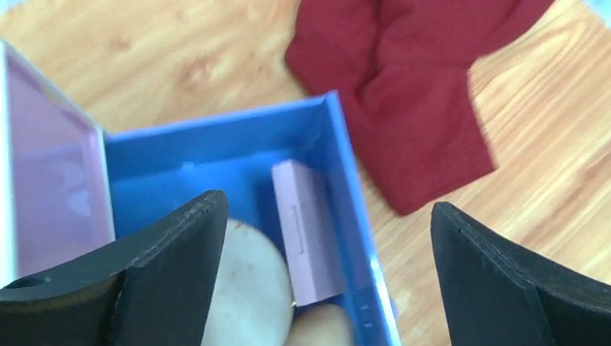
- Camera-to-open blue drawer @ 225,134 range?
- 24.0 cm.
- Give me the range from the camera to the pink square @ 308,232.
- 24.6 cm.
- Find the depth of the beige round puff @ 246,310.
- 23.2 cm.
- Now determine: the pink drawer @ 56,165 or the crumpled red garment @ 442,31, which is farther from the camera?
- The crumpled red garment.
- In this image, is pixel 561,142 over 90 cm away from the camera? Write 1 for yes and 0 for no.
- 0
- What is the Euclidean distance between the beige round puff @ 246,310 and pixel 351,56?
- 24.8 cm.
- At what distance from the camera does the wooden table @ 607,176 appear?
- 39.1 cm.
